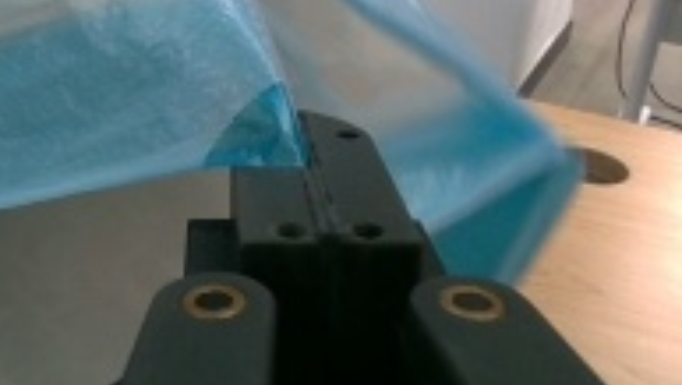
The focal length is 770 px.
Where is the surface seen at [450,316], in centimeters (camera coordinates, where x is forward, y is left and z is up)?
(7.3, -1.0, -1.1)

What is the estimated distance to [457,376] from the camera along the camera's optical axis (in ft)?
0.214

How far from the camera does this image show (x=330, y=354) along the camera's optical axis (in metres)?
0.084

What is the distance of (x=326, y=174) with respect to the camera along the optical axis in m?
0.096

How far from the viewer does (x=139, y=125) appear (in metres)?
0.122

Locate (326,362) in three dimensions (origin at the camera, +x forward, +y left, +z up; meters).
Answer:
(0.084, 0.002, -0.018)

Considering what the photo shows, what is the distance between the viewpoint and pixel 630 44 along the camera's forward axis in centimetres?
250.0

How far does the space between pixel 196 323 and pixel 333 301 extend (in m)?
0.018

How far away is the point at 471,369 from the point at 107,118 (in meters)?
0.080

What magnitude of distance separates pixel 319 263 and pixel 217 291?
0.043ft

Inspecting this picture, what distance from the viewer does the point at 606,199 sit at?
1.553 ft

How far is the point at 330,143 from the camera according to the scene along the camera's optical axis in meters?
0.113

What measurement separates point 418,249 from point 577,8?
297.6 centimetres

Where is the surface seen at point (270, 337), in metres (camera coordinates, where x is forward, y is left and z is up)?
(0.068, 0.006, -0.012)

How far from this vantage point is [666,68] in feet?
7.813

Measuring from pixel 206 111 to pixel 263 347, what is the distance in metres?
0.062

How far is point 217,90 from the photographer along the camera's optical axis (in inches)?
4.73
